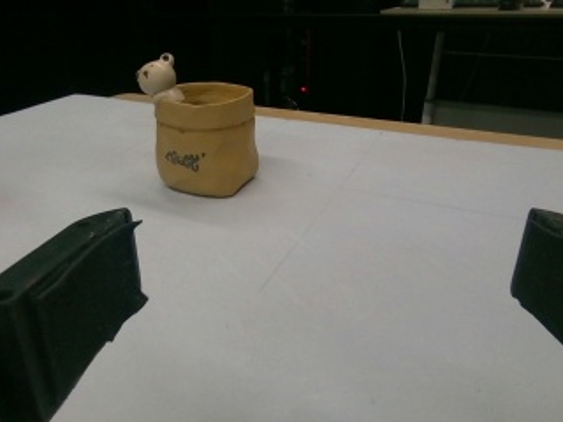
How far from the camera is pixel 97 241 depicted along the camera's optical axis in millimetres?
73

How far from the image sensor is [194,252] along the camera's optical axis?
0.251 meters

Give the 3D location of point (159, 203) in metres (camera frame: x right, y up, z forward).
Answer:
(-0.098, 0.006, 0.310)

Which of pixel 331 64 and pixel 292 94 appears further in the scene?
pixel 292 94

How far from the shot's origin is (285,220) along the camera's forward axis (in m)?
0.279

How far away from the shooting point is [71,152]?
16.39 inches

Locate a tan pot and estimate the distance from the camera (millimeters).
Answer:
[206, 138], 286 millimeters

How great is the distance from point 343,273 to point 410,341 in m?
0.058

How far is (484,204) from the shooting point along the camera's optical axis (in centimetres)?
28.6

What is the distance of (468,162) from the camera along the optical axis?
35.2cm

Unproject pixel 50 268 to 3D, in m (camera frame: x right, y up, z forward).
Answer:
(-0.037, -0.009, 0.063)

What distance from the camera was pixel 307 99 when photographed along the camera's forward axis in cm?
212.8

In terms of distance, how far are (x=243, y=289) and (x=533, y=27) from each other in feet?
3.429

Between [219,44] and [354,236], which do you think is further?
[219,44]

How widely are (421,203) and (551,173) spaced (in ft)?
0.448

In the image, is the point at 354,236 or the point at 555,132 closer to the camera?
the point at 354,236

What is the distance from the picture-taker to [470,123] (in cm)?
159.2

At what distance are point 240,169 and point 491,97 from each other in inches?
61.77
